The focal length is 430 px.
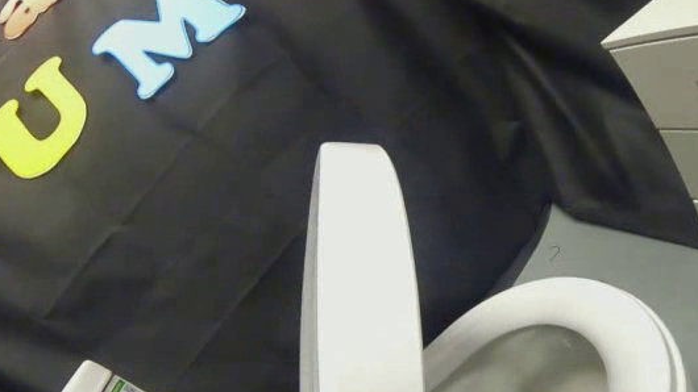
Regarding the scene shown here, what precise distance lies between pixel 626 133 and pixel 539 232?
0.443 meters

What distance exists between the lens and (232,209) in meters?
1.007

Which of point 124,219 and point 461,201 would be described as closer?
point 124,219

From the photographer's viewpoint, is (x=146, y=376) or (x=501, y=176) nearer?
(x=146, y=376)

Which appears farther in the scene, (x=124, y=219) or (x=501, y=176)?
(x=501, y=176)

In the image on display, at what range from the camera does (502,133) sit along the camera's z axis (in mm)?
1118

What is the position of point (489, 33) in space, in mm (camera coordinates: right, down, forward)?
(324, -486, 986)

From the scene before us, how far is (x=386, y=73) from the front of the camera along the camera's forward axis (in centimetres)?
108.6

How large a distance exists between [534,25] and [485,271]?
2.448 ft

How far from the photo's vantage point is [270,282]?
1012mm

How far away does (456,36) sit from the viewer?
1.036m

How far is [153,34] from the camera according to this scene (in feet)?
3.269

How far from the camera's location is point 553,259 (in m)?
0.981

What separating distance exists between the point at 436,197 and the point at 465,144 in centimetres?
18.9

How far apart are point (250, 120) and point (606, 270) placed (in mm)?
913

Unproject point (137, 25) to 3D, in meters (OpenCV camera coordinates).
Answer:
(-0.597, -0.546, 0.989)

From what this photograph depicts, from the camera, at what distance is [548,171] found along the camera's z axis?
3.630 feet

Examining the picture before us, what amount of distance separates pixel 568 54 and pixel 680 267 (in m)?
0.587

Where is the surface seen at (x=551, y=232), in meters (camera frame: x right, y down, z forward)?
(0.554, 0.104, 1.095)

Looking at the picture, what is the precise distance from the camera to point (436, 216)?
109.8 cm

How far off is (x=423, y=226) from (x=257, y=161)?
1.498 feet
